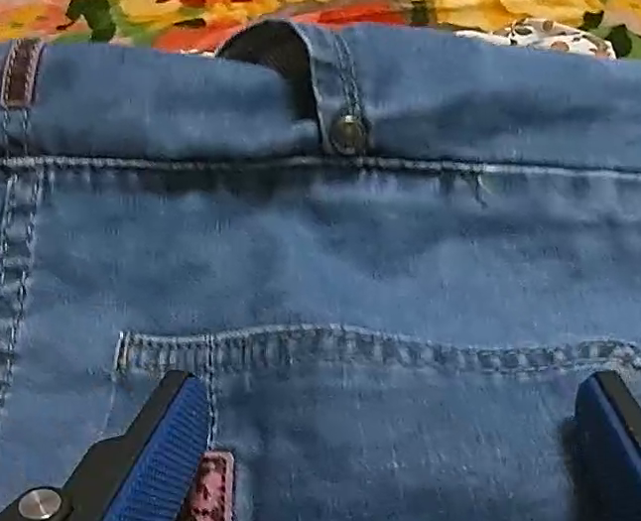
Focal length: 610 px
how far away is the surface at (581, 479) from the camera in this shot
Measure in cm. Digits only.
11.4
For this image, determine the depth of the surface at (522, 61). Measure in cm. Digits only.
17.4
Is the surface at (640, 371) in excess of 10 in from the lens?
No
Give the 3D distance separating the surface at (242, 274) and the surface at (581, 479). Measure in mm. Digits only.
95
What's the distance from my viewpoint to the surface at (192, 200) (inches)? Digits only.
6.4
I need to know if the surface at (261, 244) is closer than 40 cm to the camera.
Yes
